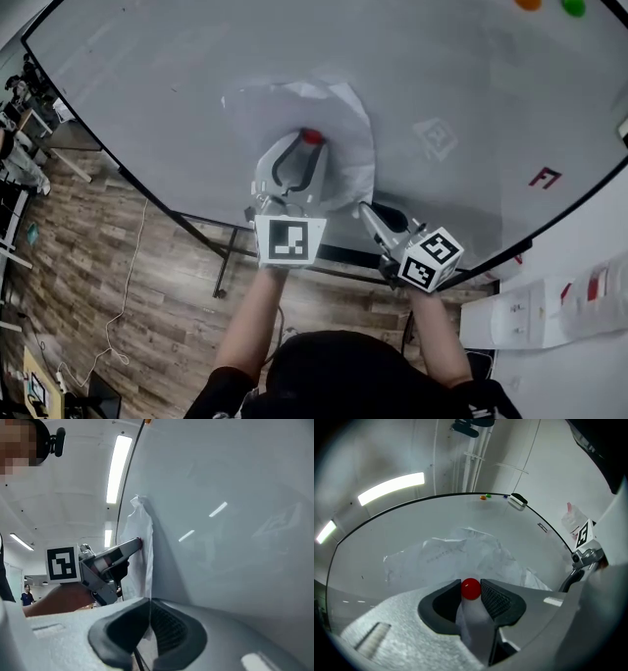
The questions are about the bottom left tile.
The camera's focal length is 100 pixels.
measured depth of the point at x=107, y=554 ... 18.0 cm
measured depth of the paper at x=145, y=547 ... 18.8 cm
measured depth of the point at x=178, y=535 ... 11.4 cm
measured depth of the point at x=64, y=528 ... 284.0 cm
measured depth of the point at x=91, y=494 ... 221.1 cm
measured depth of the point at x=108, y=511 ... 294.8 cm
